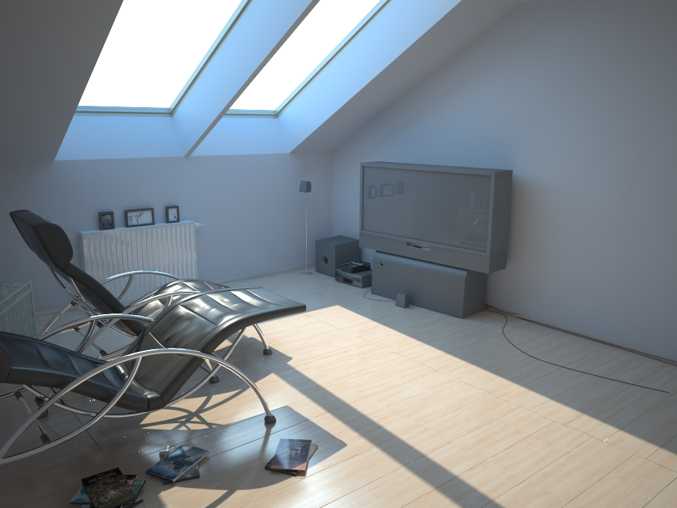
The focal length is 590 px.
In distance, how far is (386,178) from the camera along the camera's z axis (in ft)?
20.5

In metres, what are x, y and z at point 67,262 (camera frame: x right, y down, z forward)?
(-1.74, 0.06, 3.75)

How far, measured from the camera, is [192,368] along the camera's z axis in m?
3.36

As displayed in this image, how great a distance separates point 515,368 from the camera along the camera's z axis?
180 inches

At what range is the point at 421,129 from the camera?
21.2ft

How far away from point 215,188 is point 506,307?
346 cm

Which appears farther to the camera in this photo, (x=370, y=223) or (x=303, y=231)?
(x=303, y=231)

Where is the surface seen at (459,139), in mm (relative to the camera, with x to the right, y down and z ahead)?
(1248, -1180, 6066)

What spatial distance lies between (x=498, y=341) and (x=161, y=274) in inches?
117

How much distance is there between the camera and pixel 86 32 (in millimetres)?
3959

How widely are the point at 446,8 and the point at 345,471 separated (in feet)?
13.0

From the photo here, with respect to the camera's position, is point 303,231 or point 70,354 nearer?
point 70,354

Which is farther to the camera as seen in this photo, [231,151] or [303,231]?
[303,231]

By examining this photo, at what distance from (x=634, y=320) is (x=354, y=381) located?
245 centimetres

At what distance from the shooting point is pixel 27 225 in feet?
12.3

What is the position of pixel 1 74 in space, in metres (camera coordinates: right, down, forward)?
(-2.37, -1.26, 4.12)

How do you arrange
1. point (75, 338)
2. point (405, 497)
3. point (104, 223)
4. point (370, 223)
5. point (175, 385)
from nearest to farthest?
point (405, 497) < point (175, 385) < point (75, 338) < point (104, 223) < point (370, 223)

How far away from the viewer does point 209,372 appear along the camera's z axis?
3490mm

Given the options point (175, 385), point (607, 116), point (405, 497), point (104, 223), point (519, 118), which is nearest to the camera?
point (405, 497)

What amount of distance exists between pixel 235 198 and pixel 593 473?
490cm

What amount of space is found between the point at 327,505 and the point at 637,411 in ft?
7.44

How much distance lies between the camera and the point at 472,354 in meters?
4.86

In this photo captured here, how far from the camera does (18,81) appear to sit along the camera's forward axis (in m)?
4.26
